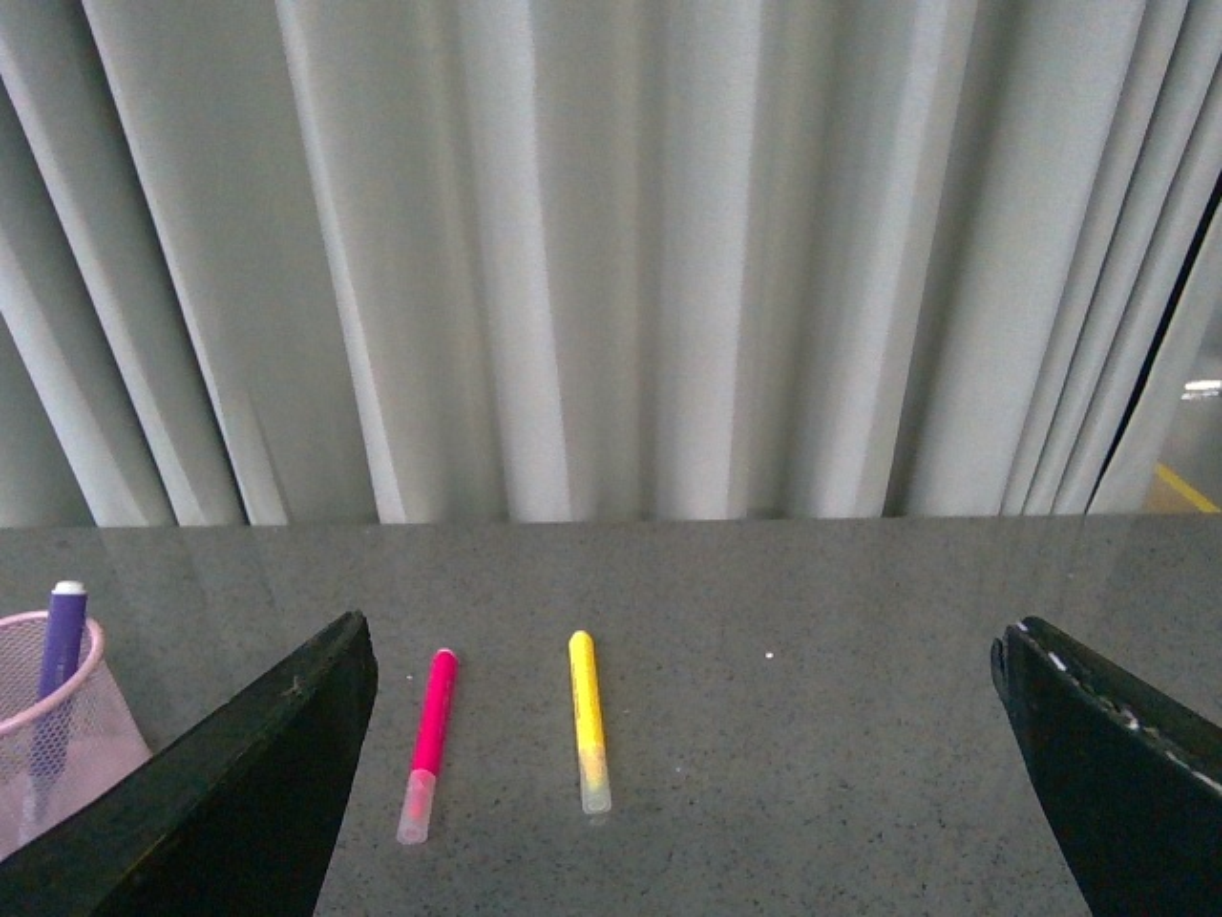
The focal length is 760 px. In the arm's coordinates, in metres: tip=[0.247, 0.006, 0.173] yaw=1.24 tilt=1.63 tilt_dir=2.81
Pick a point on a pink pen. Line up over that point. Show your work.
Pink pen: at (430, 740)
Where the gripper would land: below the image
Offset right in the image ≈ -0.120 m
Offset up in the image ≈ 0.240 m
Image right, in the arm's axes = (cos(yaw), sin(yaw)) = (cos(1.24), sin(1.24)) = (0.325, 0.946)
Image up, in the arm's axes = (-sin(yaw), cos(yaw)) = (-0.946, 0.325)
Move = offset right · image right + offset up · image up = -0.120 · (0.325, 0.946) + 0.240 · (-0.946, 0.325) = (-0.266, -0.036) m
New position = tip + move = (0.247, 0.006) + (-0.266, -0.036) = (-0.019, -0.030) m
Length of the move = √((-0.266)² + (-0.036)²) = 0.268 m
Lined up before moving (within 0.02 m)? 0.268 ≥ 0.02, so no
